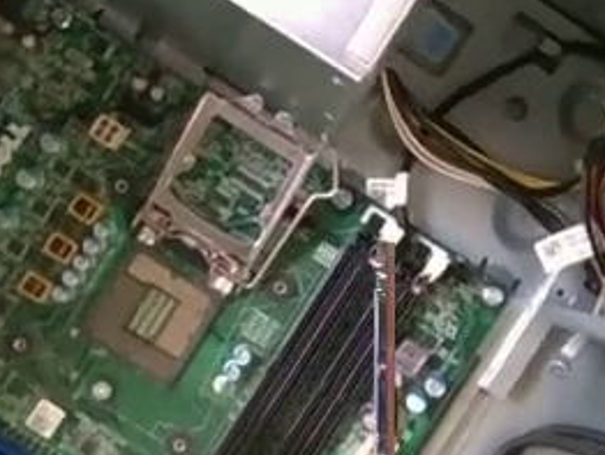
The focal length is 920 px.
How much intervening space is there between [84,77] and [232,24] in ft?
0.430

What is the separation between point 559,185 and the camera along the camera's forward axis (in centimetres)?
35.7

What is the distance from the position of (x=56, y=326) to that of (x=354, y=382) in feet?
0.394

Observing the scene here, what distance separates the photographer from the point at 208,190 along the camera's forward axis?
14.35 inches

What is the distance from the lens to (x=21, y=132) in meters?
0.364

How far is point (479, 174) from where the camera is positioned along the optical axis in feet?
1.204

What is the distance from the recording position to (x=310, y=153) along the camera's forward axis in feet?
1.121

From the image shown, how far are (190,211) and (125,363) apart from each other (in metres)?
0.066

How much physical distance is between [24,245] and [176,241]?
0.198 ft

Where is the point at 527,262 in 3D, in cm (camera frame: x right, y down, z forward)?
(9.3, 1.5, 37.6)

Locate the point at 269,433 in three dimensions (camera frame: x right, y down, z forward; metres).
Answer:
(-0.013, 0.081, 0.356)

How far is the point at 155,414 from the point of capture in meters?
0.362

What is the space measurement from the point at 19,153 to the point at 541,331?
22.1 centimetres

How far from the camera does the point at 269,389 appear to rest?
1.169ft

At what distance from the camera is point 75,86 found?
36.5 cm

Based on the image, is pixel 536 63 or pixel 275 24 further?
pixel 536 63

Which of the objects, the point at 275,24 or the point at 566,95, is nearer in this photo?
the point at 275,24

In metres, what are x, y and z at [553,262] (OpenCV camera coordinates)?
(0.095, 0.013, 0.344)

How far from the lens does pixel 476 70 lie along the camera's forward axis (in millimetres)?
377

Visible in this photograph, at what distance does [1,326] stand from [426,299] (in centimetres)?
16.9
